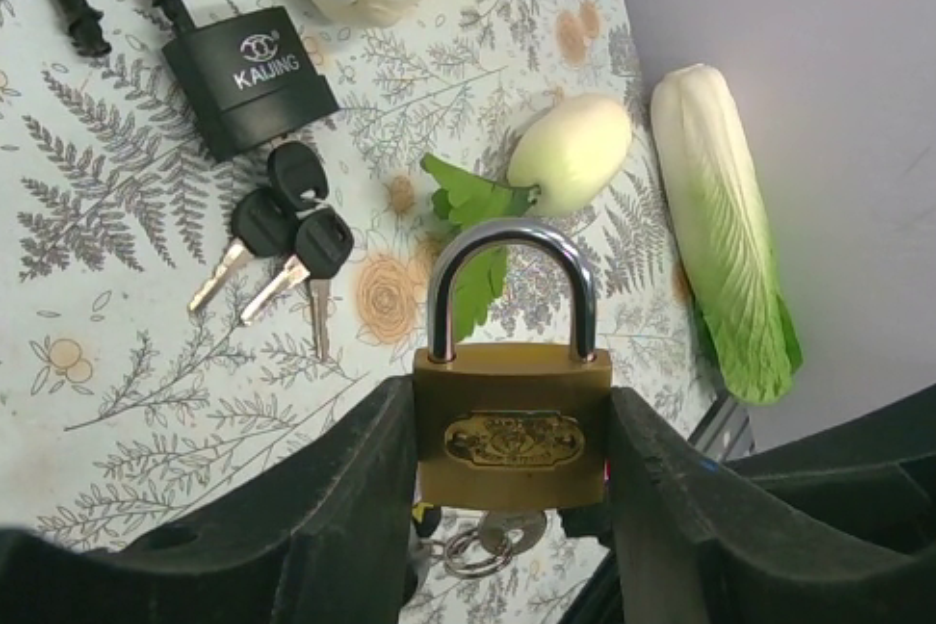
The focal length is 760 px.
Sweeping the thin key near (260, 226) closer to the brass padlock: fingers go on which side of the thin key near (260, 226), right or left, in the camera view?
left
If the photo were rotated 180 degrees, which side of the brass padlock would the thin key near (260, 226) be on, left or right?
right
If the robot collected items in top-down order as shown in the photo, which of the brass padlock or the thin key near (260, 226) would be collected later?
the brass padlock
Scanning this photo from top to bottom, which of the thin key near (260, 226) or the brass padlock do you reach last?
the brass padlock
